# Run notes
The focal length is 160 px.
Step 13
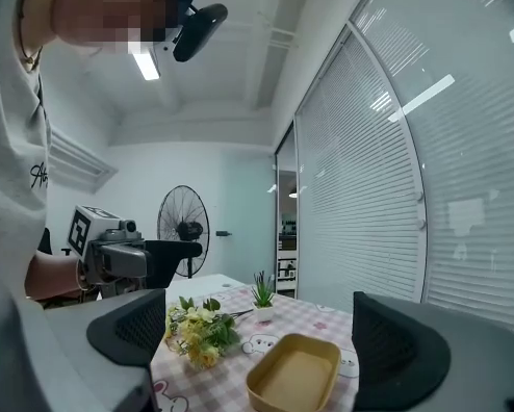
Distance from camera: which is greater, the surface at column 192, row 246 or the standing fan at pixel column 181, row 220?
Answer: The standing fan at pixel column 181, row 220
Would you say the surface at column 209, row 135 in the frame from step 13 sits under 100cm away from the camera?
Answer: No
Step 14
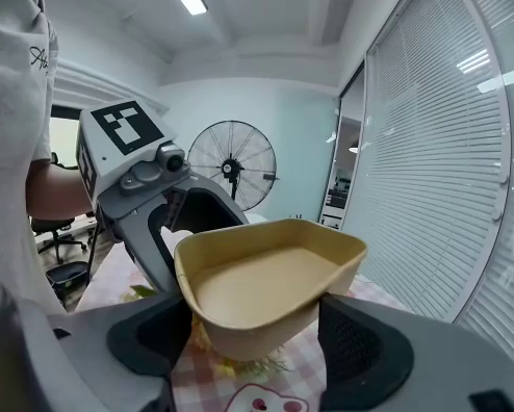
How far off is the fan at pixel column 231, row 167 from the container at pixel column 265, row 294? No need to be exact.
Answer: 129cm
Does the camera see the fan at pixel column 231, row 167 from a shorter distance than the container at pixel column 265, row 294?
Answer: No
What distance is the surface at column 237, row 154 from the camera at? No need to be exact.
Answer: 128cm
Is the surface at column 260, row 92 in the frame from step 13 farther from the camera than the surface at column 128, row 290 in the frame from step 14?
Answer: Yes
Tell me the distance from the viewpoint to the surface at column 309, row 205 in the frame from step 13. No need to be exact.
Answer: 131cm
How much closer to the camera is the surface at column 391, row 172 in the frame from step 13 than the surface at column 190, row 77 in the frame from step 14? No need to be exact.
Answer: 163cm
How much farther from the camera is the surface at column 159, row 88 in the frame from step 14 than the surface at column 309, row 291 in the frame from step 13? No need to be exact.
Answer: 111cm
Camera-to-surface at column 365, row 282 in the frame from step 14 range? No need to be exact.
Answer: 34cm
